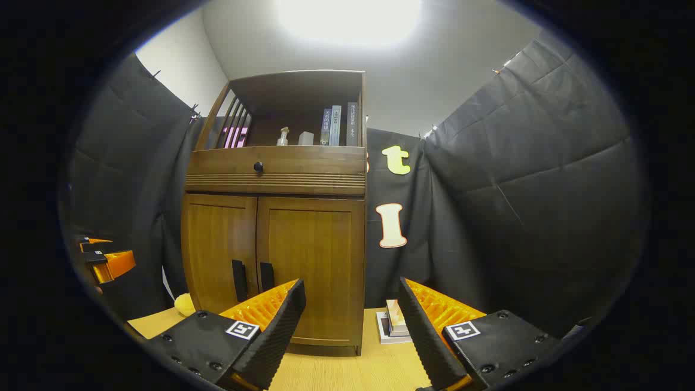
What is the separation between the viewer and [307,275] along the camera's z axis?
1.396ft

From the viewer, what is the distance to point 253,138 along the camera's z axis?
34.11 inches

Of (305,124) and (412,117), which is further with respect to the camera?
(412,117)

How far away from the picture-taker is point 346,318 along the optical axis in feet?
1.355

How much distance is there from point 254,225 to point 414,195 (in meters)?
1.081

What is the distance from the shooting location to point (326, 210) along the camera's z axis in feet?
1.511

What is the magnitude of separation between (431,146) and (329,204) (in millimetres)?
1182

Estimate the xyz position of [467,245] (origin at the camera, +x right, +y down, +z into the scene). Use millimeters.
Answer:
(614, 288, 824)

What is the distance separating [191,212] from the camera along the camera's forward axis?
0.429 m

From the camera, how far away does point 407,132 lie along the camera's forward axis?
5.580ft

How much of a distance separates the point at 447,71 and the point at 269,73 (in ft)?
5.655

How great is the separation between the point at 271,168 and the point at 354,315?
488 mm

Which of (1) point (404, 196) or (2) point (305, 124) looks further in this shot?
(1) point (404, 196)

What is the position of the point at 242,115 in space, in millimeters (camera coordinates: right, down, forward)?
(-531, -461, 794)

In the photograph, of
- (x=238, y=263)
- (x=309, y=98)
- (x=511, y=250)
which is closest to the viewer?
(x=238, y=263)

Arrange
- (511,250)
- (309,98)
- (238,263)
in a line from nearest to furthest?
(238,263), (511,250), (309,98)

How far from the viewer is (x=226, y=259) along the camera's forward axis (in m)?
0.413

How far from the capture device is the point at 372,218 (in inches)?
46.48

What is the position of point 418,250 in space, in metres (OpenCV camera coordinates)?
(0.458, 0.402, 1.134)

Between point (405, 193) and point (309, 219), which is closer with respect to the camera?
point (309, 219)

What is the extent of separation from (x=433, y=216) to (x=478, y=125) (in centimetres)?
69.8

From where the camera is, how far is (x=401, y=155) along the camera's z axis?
55.13 inches

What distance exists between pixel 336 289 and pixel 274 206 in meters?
0.279
